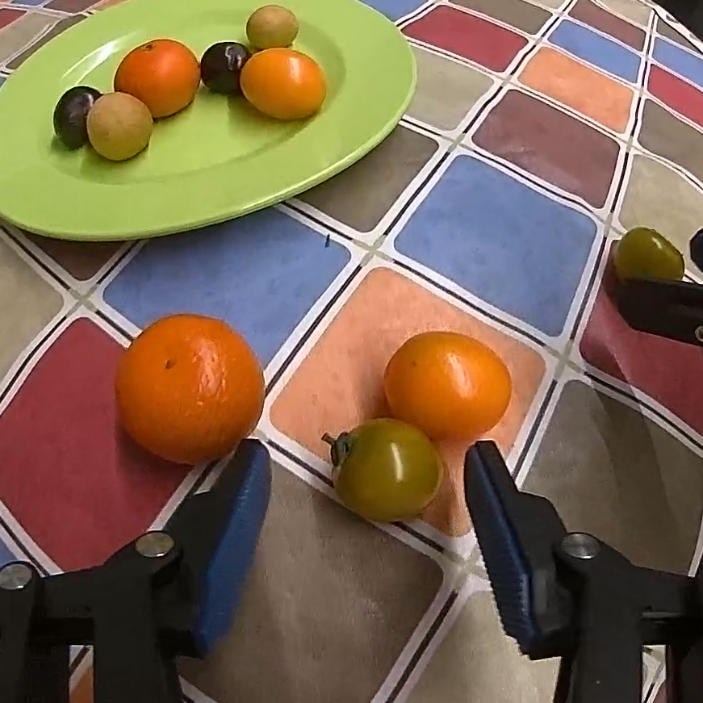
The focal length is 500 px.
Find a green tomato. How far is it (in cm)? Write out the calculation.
Position in the image: (387, 463)
Edges: (335, 481), (440, 458)
Span in the image = sqrt((440 - 335)**2 + (481 - 458)**2) = 107 px
Actual span ~ 2.7 cm
Distance = focal length * actual span / span in the image = 500 * 2.7 / 107 = 12.6 cm
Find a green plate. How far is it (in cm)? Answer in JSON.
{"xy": [217, 161], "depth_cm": 18.7}
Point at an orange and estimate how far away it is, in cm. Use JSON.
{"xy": [190, 380], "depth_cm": 11.2}
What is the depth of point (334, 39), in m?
0.230
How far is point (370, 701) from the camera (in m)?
0.104
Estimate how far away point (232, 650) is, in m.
0.108
